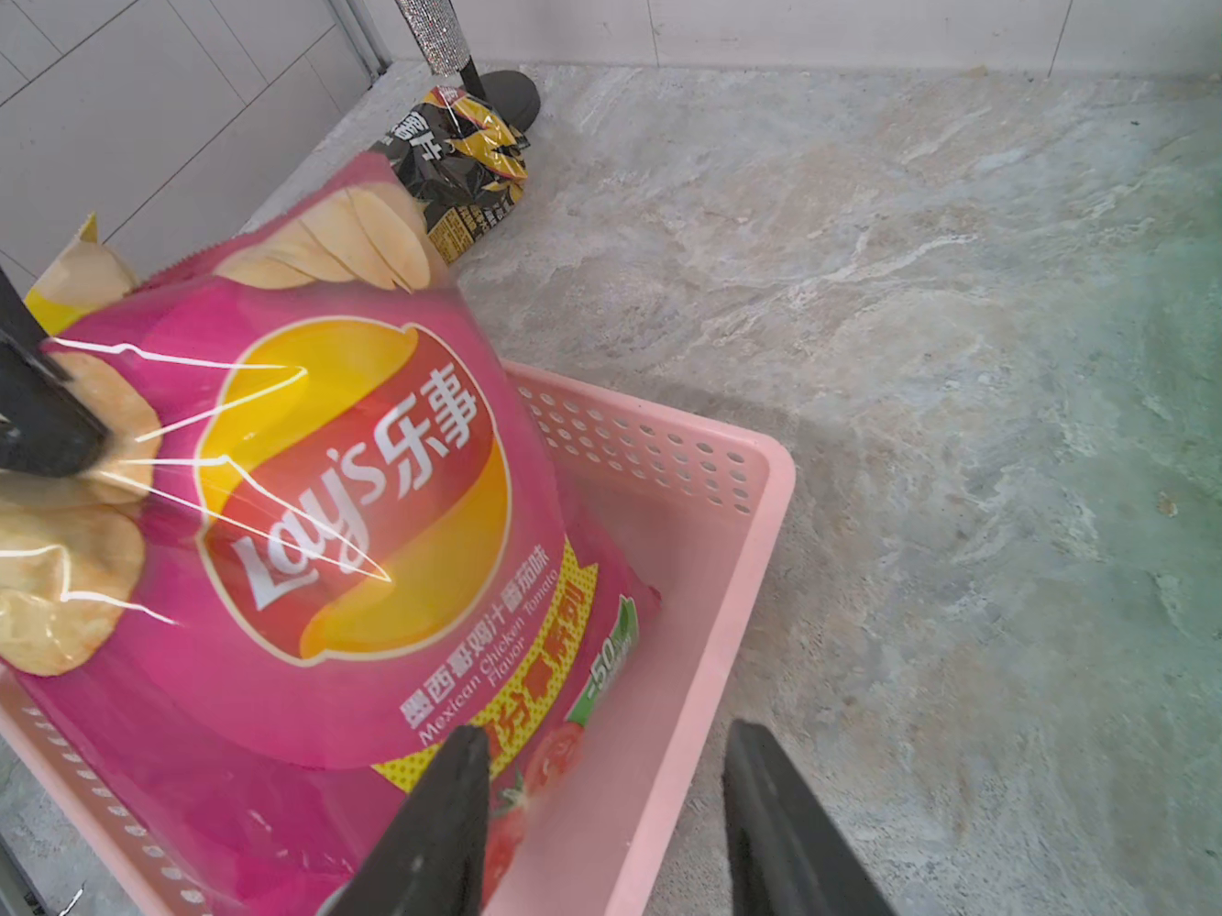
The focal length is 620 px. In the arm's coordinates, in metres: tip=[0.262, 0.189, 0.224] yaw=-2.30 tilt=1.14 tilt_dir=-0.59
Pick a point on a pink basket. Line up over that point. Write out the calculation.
Pink basket: at (687, 483)
Going straight down, the gripper lands at: (752, 844)
Error right in the image ~ -0.012 m
Error up in the image ~ 0.144 m
Image right, in the arm's axes = (cos(yaw), sin(yaw)) = (cos(-2.30), sin(-2.30)) = (-0.666, -0.746)
Image up, in the arm's axes = (-sin(yaw), cos(yaw)) = (0.746, -0.666)
Move = error right * image right + error up * image up = -0.012 * (-0.666, -0.746) + 0.144 * (0.746, -0.666) = (0.115, -0.087) m
Goal = tip + move = (0.262, 0.189) + (0.115, -0.087) = (0.377, 0.102) m
Distance to move = sqrt(0.115**2 + (-0.087)**2) = 0.144 m
Lined up already (within 0.02 m)? 0.144 >= 0.02, so no
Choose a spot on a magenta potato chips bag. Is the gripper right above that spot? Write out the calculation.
Magenta potato chips bag: at (324, 579)
Going straight down, the gripper lands at: (752, 844)
Error right in the image ~ -0.091 m
Error up in the image ~ 0.046 m
Image right, in the arm's axes = (cos(yaw), sin(yaw)) = (cos(-2.30), sin(-2.30)) = (-0.666, -0.746)
Image up, in the arm's axes = (-sin(yaw), cos(yaw)) = (0.746, -0.666)
Move = error right * image right + error up * image up = -0.091 * (-0.666, -0.746) + 0.046 * (0.746, -0.666) = (0.095, 0.037) m
Goal = tip + move = (0.262, 0.189) + (0.095, 0.037) = (0.357, 0.226) m
Distance to move = sqrt(0.095**2 + 0.037**2) = 0.102 m
Lined up (within 0.02 m)? 0.102 >= 0.02, so no
